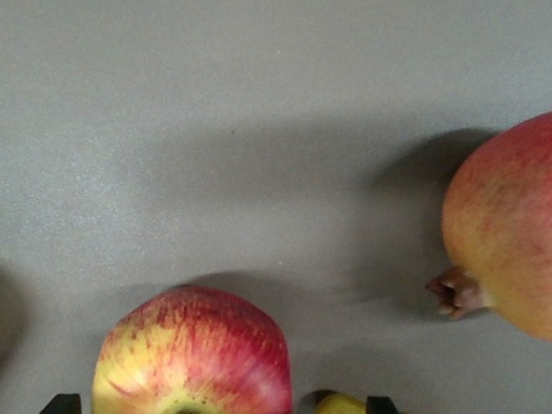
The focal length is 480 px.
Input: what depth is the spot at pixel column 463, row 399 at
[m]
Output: 0.204
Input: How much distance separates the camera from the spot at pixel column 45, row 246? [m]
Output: 0.191
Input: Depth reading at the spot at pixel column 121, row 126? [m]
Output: 0.191
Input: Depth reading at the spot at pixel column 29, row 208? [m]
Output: 0.190
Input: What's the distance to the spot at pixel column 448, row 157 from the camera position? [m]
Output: 0.198
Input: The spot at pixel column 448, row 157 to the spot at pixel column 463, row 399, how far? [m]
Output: 0.103
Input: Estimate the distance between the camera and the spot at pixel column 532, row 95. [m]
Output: 0.199
